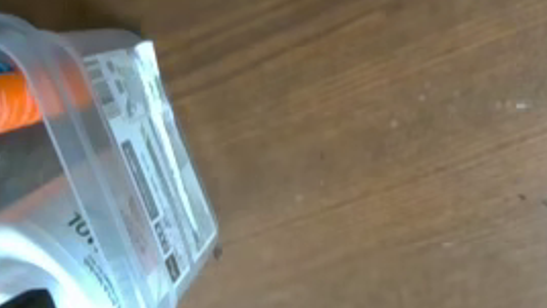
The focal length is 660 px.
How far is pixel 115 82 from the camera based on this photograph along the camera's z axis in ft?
0.877

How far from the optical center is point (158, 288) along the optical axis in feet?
0.800

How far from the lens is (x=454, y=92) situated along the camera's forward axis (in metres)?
0.279

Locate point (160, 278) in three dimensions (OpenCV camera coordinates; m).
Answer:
(-0.039, 0.043, 0.249)

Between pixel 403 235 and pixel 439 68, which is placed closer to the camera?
pixel 439 68

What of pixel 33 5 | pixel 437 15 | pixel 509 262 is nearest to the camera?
pixel 437 15

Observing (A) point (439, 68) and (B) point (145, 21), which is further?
(B) point (145, 21)

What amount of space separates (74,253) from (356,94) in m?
0.129

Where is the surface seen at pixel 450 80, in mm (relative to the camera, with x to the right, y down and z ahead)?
(76, -32, 278)

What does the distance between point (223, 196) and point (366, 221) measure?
67 mm

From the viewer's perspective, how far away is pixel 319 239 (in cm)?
31.2

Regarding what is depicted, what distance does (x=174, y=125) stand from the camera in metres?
0.312

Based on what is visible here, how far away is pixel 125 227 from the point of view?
0.233m

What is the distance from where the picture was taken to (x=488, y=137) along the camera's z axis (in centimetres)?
28.1

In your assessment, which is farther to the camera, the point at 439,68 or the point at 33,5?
the point at 33,5

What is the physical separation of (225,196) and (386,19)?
11.1 centimetres

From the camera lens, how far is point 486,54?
272mm

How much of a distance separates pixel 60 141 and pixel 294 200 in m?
0.121

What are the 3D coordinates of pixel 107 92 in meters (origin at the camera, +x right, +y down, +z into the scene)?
(-0.060, -0.023, 0.256)

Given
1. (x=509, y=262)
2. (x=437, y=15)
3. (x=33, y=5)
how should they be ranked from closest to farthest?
(x=437, y=15) → (x=509, y=262) → (x=33, y=5)

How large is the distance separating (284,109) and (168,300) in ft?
0.318

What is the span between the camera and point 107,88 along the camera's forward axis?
257 millimetres

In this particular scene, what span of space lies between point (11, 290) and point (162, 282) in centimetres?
4.7
